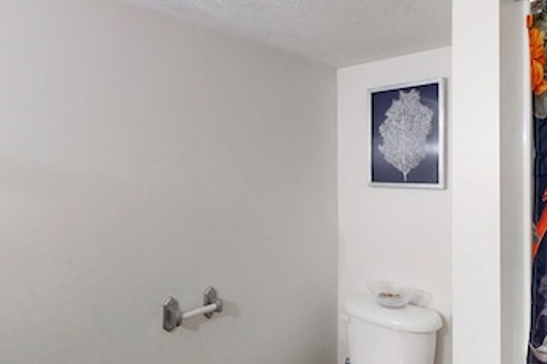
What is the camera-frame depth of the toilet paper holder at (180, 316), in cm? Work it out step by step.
Edges: (162, 320), (222, 299)
Real size parallel to the image plane: about 24.7 cm
Size in the image = sqrt((222 - 162)^2 + (320 - 299)^2) = 64 px
Focal length: about 380 px
Distance = focal length * real size / size in the image = 380 * 24.7 / 64 = 146.7 cm
